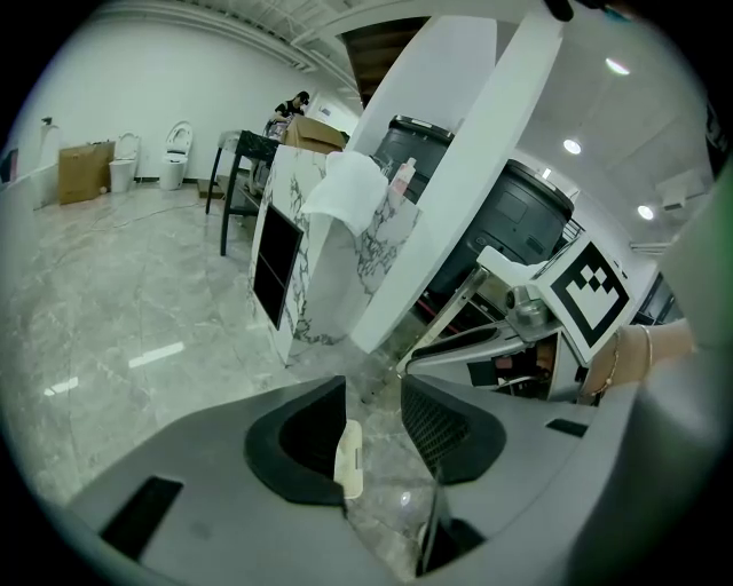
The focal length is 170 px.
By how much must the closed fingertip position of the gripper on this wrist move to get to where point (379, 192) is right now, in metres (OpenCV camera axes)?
(0.013, -0.289, 0.265)

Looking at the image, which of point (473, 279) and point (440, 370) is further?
point (473, 279)

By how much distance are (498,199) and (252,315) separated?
56.90 inches

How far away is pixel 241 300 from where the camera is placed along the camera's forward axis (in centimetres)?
84.0

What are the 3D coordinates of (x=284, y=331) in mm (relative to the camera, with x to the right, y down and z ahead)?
(-327, 147, 608)

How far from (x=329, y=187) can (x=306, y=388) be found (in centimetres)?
35.1

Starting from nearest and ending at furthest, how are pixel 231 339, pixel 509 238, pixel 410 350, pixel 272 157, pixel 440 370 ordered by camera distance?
pixel 440 370, pixel 410 350, pixel 231 339, pixel 509 238, pixel 272 157

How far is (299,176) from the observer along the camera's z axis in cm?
42.9

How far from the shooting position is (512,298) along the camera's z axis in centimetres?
13.6

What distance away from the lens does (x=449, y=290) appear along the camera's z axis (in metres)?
0.964

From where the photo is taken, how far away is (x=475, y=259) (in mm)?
857

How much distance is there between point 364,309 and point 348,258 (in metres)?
0.451

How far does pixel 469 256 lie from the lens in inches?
34.37

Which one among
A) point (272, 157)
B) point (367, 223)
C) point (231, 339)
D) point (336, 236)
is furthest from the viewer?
point (272, 157)

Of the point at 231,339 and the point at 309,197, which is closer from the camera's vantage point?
the point at 309,197

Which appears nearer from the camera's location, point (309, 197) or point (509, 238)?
point (309, 197)

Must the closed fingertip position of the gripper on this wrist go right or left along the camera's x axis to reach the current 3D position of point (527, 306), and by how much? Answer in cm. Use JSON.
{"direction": "right", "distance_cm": 12.3}

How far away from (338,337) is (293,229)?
0.618m

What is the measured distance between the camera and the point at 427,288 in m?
1.021

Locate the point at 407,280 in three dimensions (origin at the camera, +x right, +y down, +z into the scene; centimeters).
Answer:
(16.8, -5.4, 79.1)

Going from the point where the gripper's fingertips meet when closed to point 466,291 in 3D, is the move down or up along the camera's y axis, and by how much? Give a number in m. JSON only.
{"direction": "up", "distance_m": 0.057}

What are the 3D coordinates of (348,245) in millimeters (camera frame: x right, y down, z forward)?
(-64, -136, 487)

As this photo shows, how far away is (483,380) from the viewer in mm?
106

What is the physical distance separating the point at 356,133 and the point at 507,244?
4.134ft

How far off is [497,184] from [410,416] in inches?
44.04

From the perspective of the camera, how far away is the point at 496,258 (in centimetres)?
36.4

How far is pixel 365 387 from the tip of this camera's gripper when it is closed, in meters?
0.809
